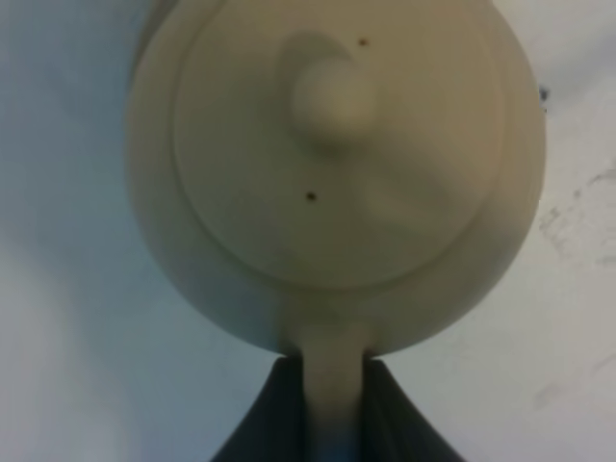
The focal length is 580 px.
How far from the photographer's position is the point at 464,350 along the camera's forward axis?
222 millimetres

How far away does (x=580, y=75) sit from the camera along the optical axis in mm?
187

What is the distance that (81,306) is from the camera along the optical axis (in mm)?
231

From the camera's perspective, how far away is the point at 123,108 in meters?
0.202

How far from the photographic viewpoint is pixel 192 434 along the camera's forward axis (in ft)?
0.811

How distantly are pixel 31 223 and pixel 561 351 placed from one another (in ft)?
0.665

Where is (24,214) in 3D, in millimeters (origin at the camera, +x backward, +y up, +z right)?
(-220, 6, -106)

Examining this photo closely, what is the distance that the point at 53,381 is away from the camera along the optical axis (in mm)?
244

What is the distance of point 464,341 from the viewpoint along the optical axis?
221mm

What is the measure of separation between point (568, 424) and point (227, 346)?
13.5 centimetres

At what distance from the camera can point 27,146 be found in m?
0.211

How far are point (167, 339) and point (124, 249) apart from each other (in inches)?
1.58

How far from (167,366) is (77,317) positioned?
4.0 cm

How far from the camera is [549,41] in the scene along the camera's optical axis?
185mm

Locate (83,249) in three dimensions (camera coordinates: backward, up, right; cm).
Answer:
(-22.3, -0.8, -8.5)

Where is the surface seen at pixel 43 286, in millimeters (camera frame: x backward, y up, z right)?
(-230, -22, -103)

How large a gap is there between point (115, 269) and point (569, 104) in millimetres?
170
